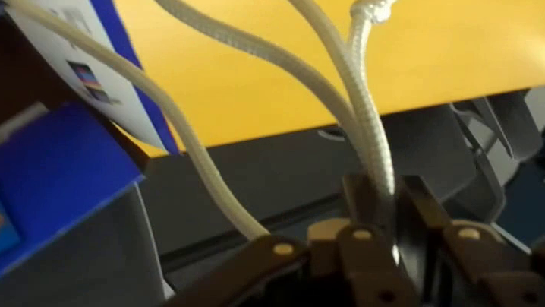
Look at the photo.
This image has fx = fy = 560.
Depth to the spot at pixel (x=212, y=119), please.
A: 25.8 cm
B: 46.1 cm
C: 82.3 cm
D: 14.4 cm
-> C: 82.3 cm
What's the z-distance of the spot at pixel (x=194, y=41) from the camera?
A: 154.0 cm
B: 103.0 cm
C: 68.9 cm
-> C: 68.9 cm
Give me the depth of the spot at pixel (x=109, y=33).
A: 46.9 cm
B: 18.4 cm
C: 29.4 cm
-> C: 29.4 cm
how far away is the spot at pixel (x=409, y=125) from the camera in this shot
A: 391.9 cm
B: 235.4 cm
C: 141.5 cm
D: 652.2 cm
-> C: 141.5 cm
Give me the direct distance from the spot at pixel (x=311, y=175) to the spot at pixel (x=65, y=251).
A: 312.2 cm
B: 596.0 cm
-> A: 312.2 cm
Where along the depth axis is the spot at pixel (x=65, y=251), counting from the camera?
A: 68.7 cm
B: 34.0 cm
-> A: 68.7 cm
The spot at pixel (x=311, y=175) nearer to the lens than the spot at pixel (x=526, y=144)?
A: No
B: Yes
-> A: No
